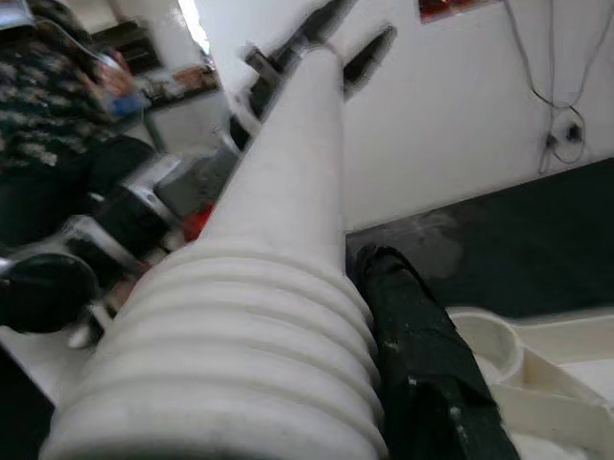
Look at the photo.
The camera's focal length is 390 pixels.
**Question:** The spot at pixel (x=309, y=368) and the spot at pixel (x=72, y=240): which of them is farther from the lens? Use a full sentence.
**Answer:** As for the spot at pixel (x=309, y=368) and the spot at pixel (x=72, y=240), the farther away is the spot at pixel (x=72, y=240).

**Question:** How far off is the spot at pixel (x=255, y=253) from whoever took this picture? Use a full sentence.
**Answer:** From where the picture was taken, the spot at pixel (x=255, y=253) is about 2.8in away.

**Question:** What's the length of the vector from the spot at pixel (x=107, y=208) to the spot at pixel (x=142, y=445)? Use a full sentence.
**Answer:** The estimated distance from the spot at pixel (x=142, y=445) to the spot at pixel (x=107, y=208) is 12.9in.

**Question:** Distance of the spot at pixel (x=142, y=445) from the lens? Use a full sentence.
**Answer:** The picture puts the spot at pixel (x=142, y=445) at a depth of 2.1in.

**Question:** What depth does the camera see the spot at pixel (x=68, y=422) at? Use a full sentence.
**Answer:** The spot at pixel (x=68, y=422) sits 2.3in from the camera.

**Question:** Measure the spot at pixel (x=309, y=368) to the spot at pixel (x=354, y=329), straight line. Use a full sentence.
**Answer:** Going straight from the spot at pixel (x=309, y=368) to the spot at pixel (x=354, y=329) covers 0.4in.

